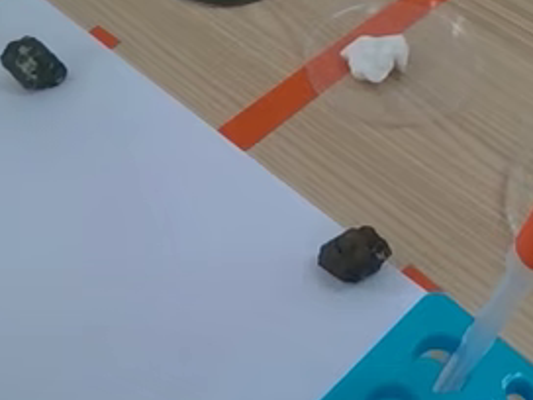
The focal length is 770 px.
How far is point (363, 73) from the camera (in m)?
0.383
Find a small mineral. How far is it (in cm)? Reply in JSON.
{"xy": [353, 255], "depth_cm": 30.9}
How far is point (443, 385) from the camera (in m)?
0.255
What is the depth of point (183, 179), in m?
0.349
